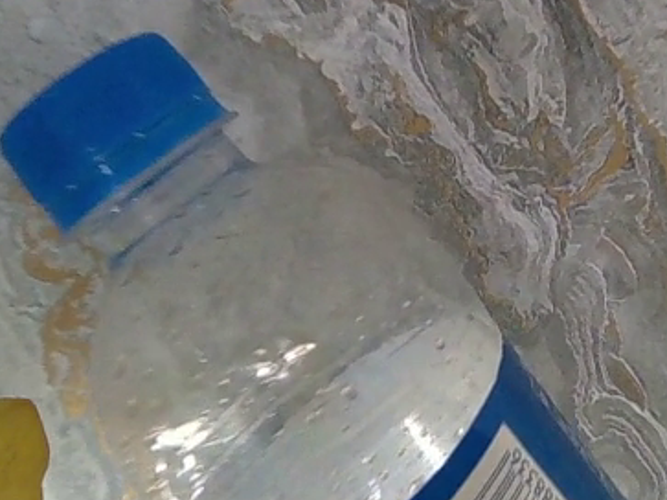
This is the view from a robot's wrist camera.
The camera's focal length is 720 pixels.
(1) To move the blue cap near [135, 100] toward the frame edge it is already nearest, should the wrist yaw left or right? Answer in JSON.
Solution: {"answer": "right"}
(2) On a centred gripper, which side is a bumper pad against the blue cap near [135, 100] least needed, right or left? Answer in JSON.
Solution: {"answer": "right"}
